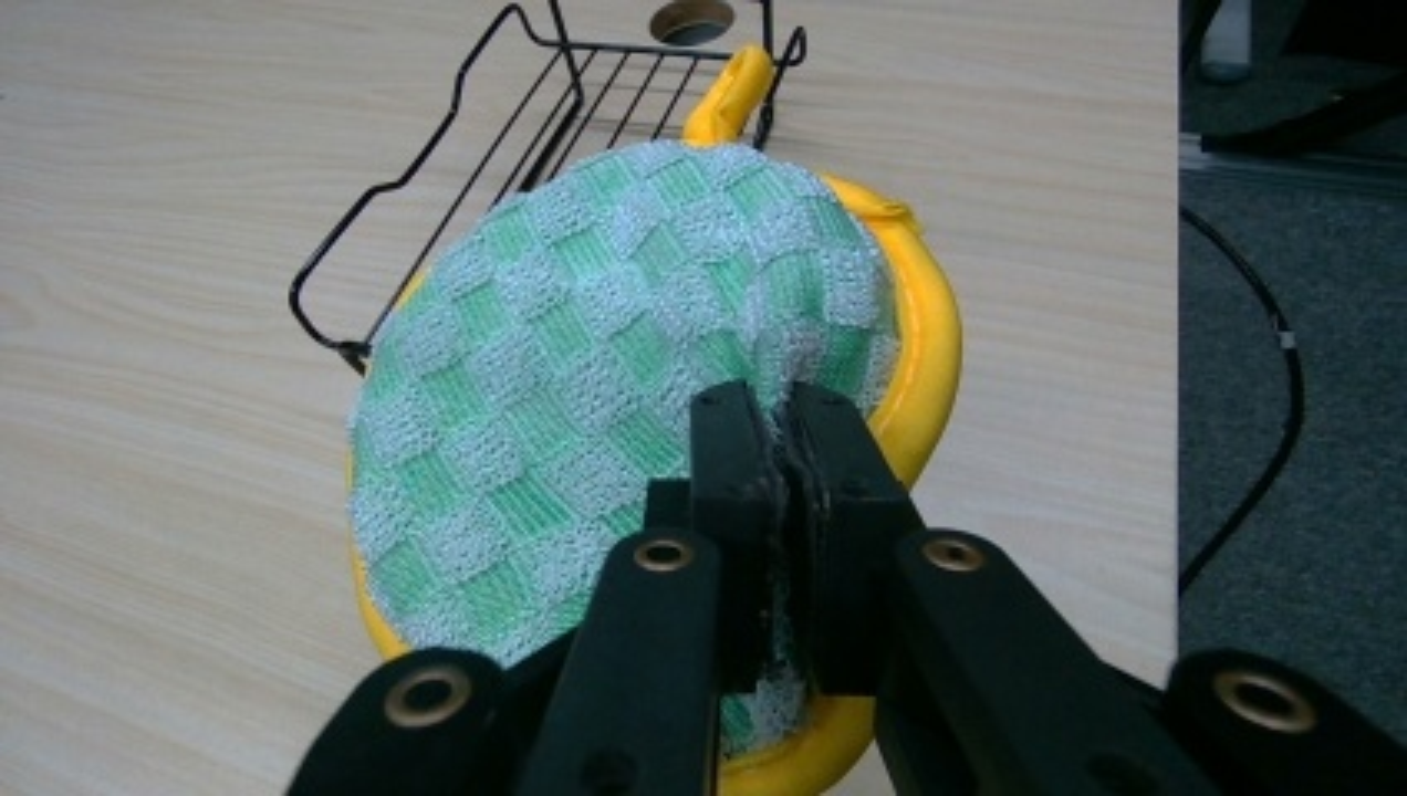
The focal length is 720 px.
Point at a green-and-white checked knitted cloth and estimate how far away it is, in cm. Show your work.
Location: (681, 273)
Endpoints: (356, 545), (834, 199)
Span in the image = √((834 − 356)² + (545 − 199)²) = 590 px
True span ≈ 10.1 cm
Distance from the camera = focal length × true span ÷ span in the image = 720 × 10.1 ÷ 590 = 12.3 cm
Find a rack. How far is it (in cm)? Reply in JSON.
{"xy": [608, 94], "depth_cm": 38.7}
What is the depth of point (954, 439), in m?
0.26
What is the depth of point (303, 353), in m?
0.32
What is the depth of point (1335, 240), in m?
1.06
